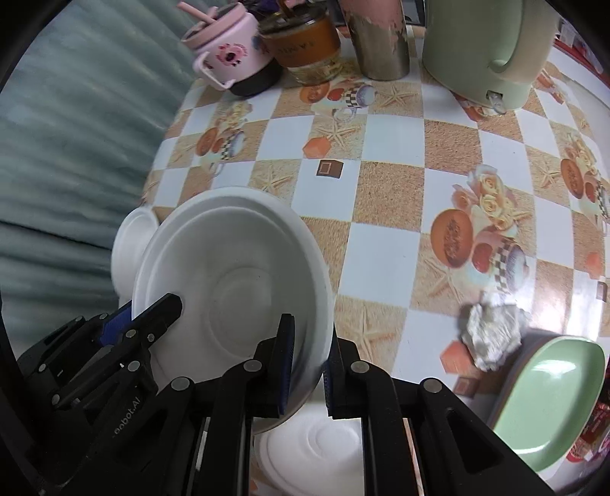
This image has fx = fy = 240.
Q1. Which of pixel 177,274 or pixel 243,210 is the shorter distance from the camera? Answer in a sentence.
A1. Pixel 243,210 is closer.

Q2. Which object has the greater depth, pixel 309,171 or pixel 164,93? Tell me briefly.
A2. Pixel 164,93, by depth.

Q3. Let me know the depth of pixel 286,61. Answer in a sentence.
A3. Its depth is about 20.5 centimetres.

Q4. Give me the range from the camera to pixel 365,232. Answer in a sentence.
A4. It's roughly 20.3 centimetres from the lens.

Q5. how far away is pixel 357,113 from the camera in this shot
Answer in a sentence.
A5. I'd say 22.3 centimetres.

